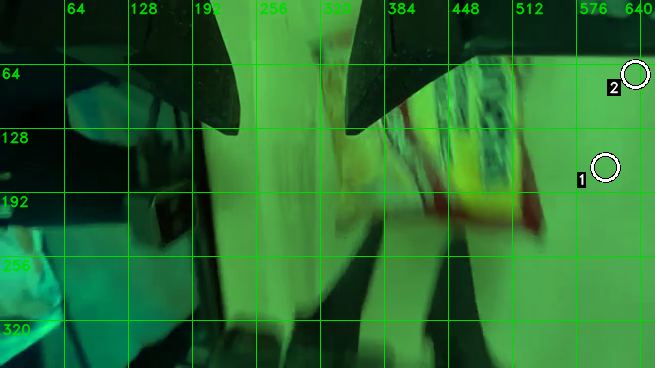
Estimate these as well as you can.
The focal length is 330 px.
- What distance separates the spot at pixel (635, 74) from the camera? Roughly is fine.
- 175 millimetres
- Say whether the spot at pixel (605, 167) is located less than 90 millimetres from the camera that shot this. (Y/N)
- N
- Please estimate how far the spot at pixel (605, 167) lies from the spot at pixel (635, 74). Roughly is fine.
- 52 millimetres
